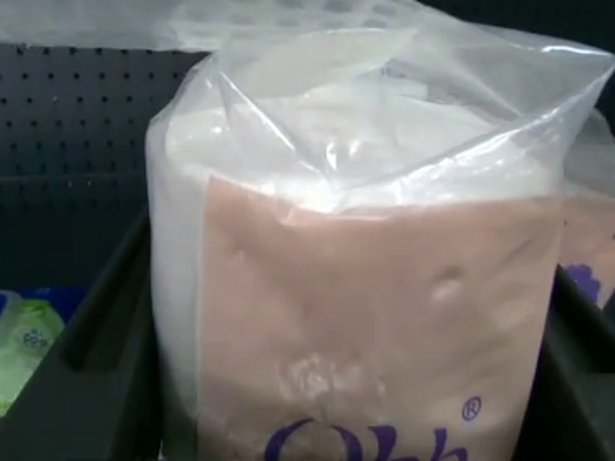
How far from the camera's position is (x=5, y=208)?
0.60 metres

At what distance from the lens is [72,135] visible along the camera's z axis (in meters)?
0.58

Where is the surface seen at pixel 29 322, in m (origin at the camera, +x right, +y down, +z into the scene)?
(-0.226, 0.075, 0.426)

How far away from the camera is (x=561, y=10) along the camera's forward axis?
616 mm

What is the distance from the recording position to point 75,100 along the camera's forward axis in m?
0.57

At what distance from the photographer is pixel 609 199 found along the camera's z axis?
15.68 inches

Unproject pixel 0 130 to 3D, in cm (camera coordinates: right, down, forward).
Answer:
(-33.3, -10.9, 56.6)

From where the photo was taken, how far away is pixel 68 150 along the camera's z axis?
0.59 meters

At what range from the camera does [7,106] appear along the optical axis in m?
0.56

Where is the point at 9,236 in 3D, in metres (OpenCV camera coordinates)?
(-0.327, 0.006, 0.573)

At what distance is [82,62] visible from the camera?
0.55 meters

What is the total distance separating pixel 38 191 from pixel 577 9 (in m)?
0.65

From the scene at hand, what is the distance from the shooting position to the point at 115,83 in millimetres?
568
